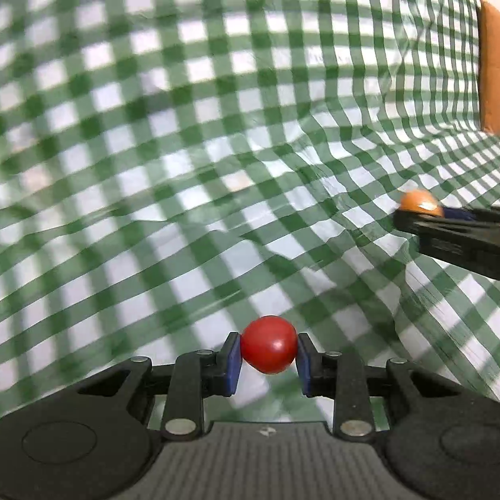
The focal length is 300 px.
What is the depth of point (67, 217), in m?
0.294
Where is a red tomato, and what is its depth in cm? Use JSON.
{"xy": [268, 343], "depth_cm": 13.3}
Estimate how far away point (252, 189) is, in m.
0.358
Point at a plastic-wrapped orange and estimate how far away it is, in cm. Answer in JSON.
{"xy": [419, 201], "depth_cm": 20.7}
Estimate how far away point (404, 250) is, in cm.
31.7
